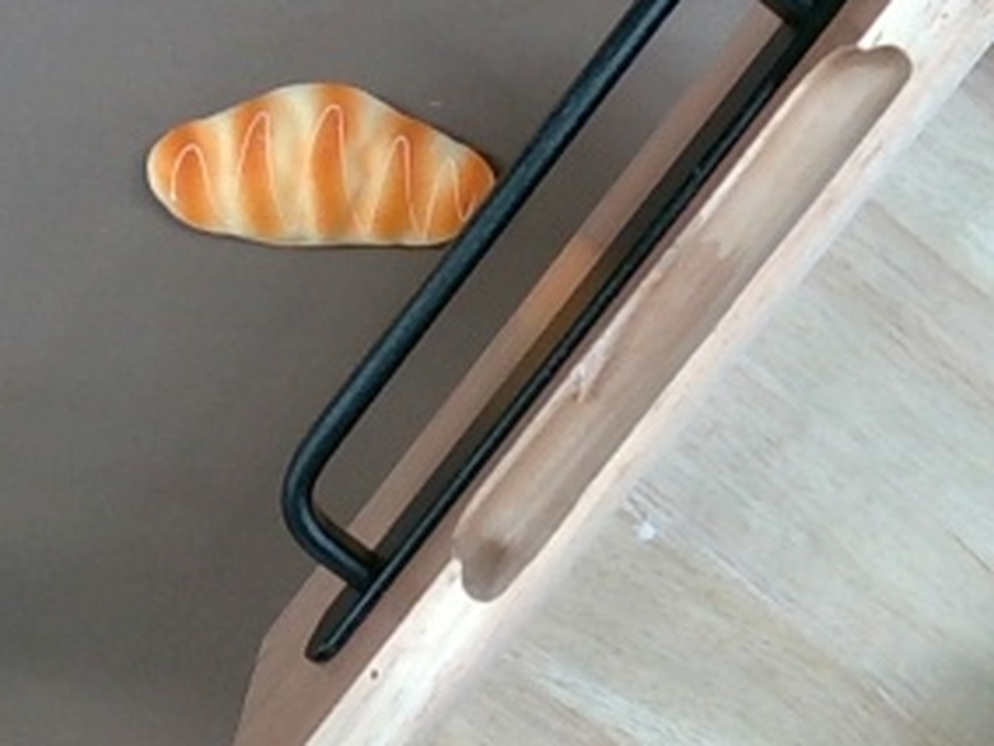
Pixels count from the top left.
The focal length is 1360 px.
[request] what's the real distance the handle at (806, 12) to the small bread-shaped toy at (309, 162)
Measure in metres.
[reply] 0.265
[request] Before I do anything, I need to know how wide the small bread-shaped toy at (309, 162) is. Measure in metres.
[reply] 0.060
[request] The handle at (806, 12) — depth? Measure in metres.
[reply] 0.288
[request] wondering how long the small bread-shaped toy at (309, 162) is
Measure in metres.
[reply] 0.132
